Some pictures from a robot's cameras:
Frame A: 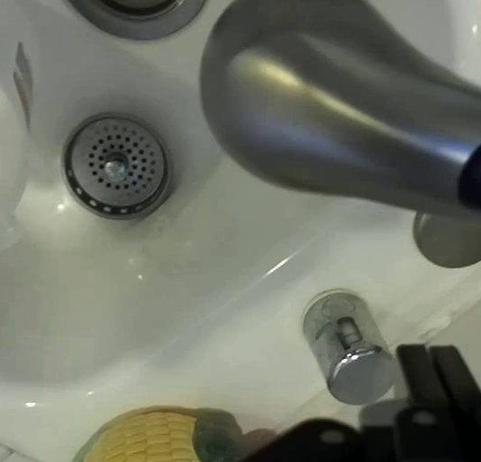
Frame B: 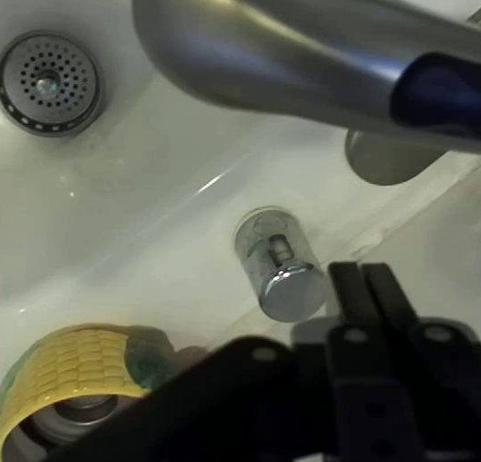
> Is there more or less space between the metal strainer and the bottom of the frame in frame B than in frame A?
more
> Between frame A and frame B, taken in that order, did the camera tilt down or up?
down
